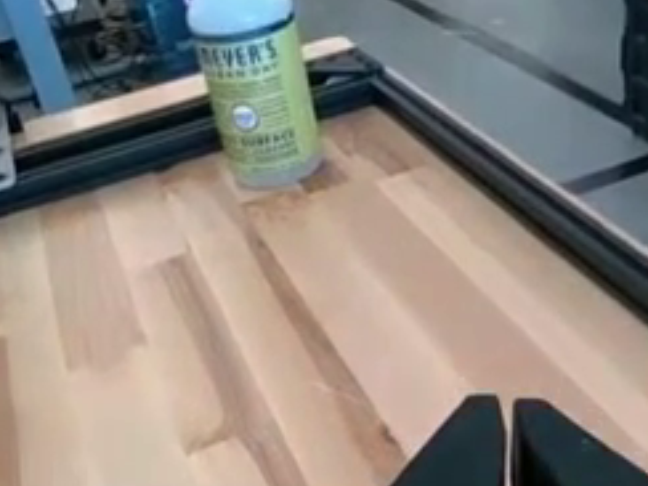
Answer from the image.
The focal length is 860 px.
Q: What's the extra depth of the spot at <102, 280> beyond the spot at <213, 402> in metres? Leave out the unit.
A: 0.124
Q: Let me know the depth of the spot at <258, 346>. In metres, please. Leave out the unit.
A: 0.468
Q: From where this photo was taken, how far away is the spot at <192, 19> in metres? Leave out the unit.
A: 0.581
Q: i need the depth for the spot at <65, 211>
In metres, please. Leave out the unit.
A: 0.650
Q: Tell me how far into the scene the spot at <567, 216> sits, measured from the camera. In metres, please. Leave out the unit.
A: 0.489
